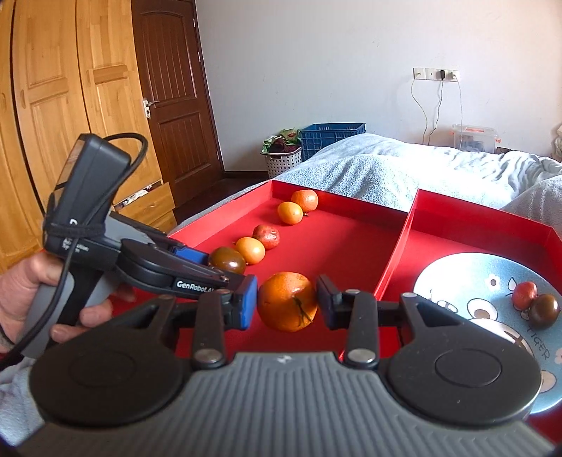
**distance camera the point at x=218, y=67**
2.166 m.

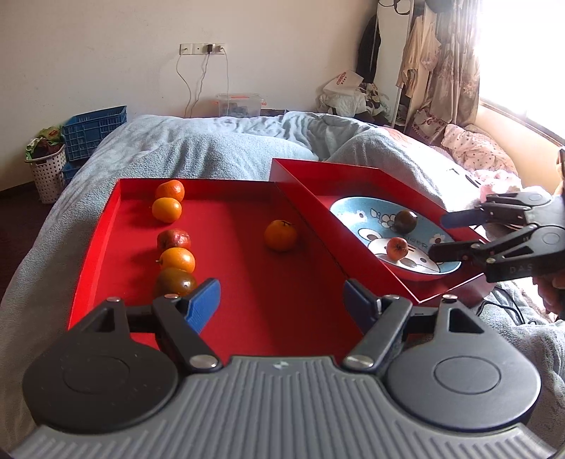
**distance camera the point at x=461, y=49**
1.486 m.

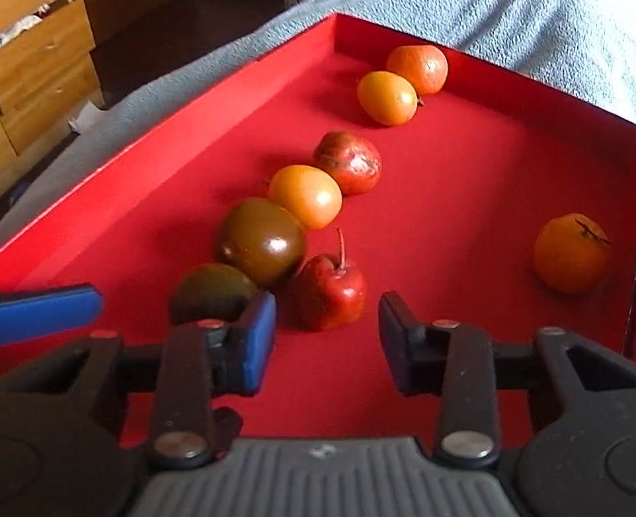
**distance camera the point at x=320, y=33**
0.325 m.

